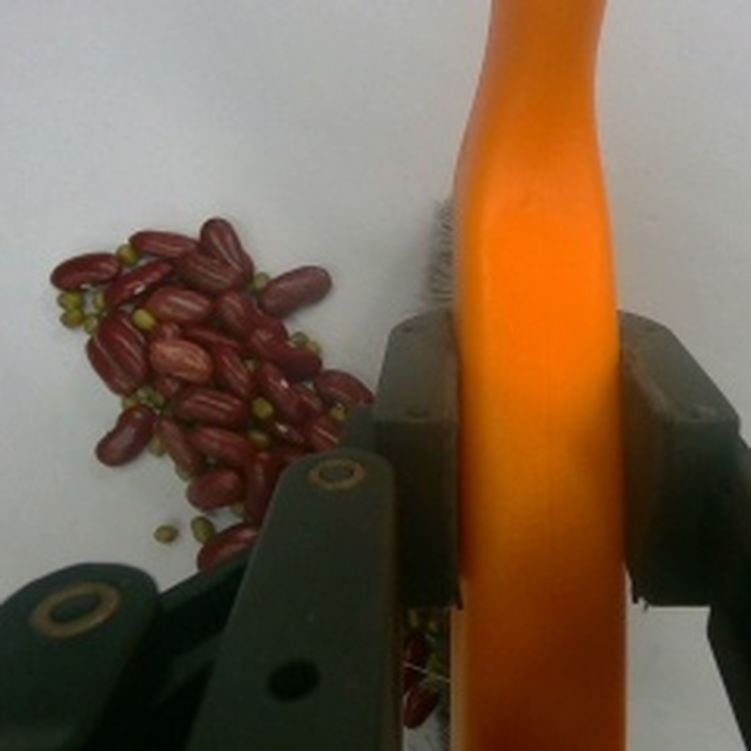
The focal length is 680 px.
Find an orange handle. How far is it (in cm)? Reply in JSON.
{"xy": [536, 624], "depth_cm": 8.1}
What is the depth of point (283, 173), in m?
0.16
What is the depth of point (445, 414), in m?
0.08
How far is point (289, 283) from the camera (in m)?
0.16
